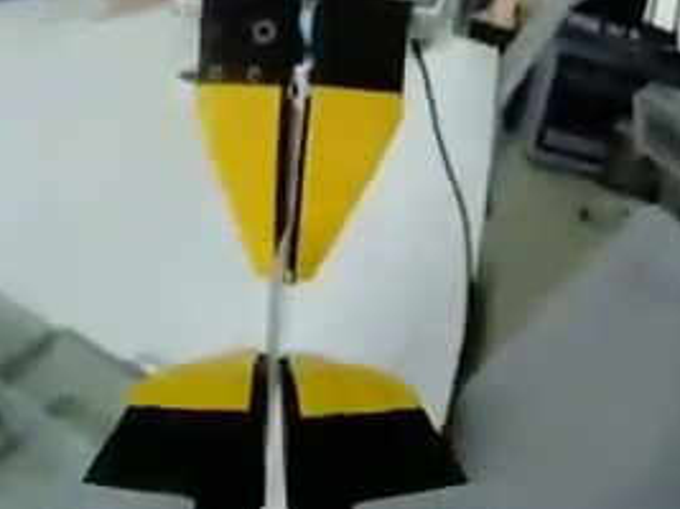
point (480, 82) camera range	112.1 centimetres.
closest between point (62, 337) and point (281, 92)	Point (281, 92).
nearer the camera, point (370, 87) or point (472, 143)	Point (370, 87).
Euclidean point (370, 87)–point (480, 82)	110.4 centimetres.
camera-to-point (19, 311) distance	25.4 centimetres.
